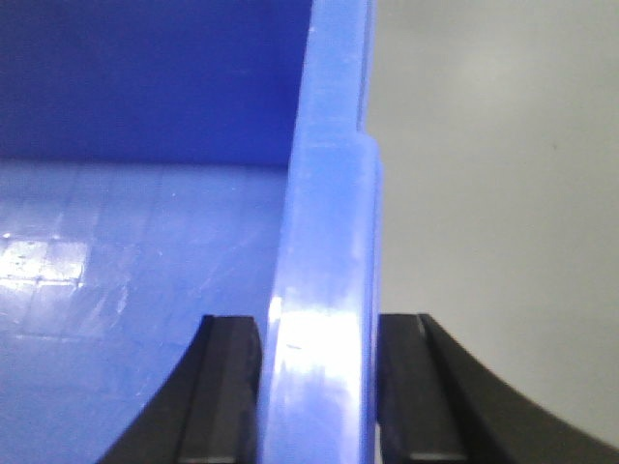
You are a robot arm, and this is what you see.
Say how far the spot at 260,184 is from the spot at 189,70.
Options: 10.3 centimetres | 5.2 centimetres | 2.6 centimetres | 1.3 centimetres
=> 10.3 centimetres
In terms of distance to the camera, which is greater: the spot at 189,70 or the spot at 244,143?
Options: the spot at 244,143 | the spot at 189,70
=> the spot at 244,143
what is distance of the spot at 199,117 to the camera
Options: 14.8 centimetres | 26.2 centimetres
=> 26.2 centimetres
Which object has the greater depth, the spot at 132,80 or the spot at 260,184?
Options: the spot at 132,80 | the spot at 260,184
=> the spot at 260,184
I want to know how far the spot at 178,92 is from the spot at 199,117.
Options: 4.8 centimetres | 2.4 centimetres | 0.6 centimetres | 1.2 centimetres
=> 2.4 centimetres
